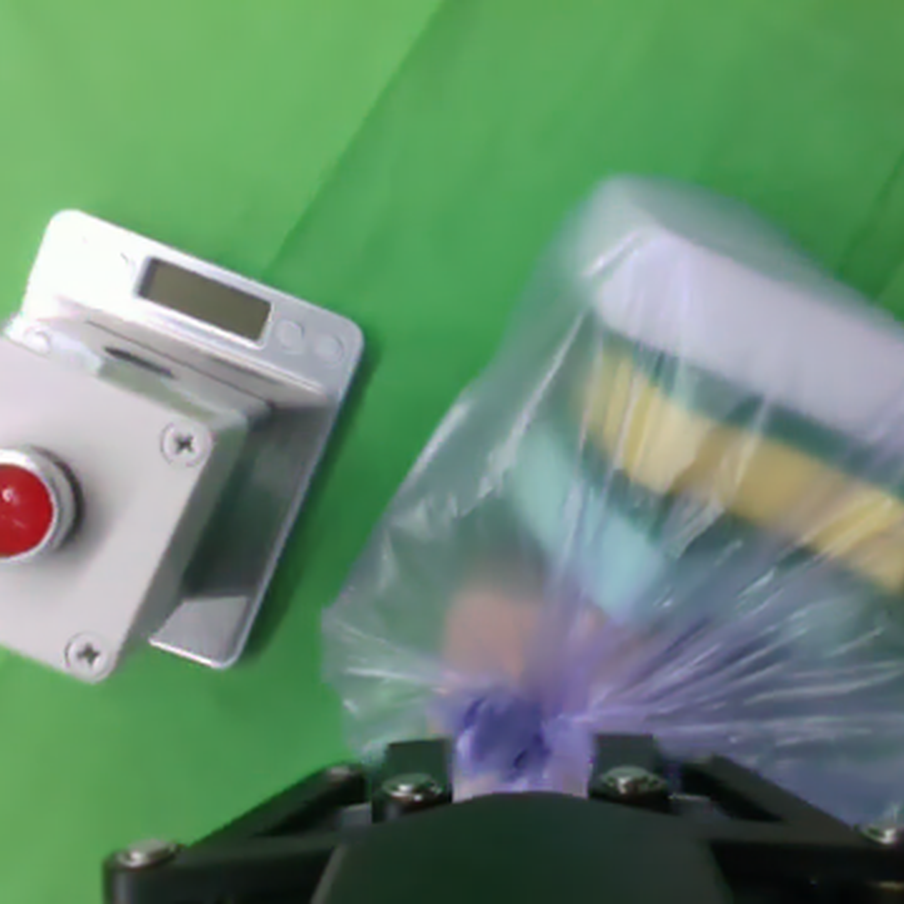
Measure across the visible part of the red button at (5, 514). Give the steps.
Real size ≈ 2.2 cm
Opposite edges: (5, 465), (5, 558)
Size in pixels = 558 - 465 = 93 px
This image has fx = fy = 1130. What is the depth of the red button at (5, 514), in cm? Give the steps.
Depth = focal length × real size / size in pixels = 1130 × 2.2 / 93 = 26.7 cm
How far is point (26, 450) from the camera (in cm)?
27.6
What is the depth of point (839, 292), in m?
0.31
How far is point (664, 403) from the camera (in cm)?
28.1
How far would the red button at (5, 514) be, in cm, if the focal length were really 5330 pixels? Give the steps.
Depth = focal length × real size / size in pixels = 5330 × 2.2 / 93 = 126.1 cm
